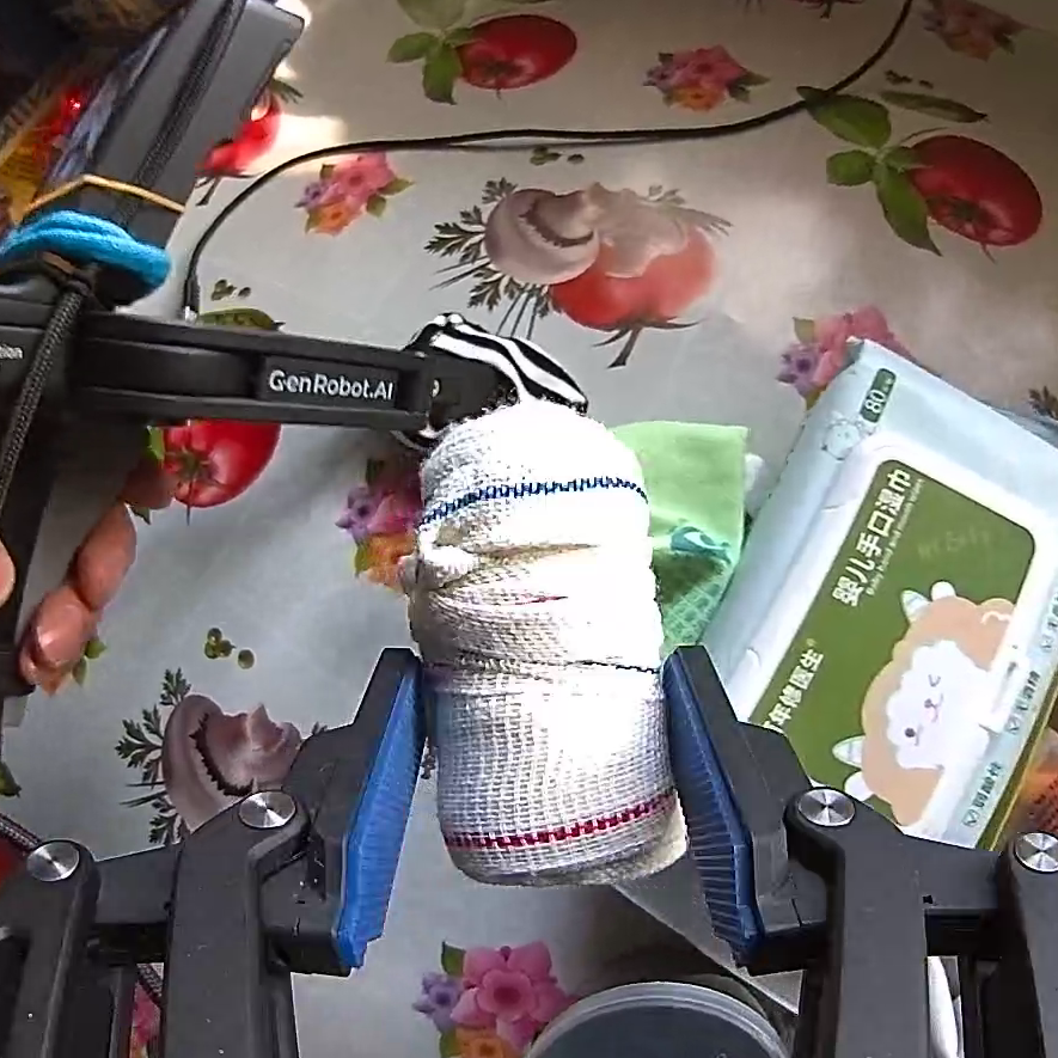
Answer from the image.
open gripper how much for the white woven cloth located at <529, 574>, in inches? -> 1.5 in.
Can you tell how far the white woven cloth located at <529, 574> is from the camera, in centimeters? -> 10.6 cm.
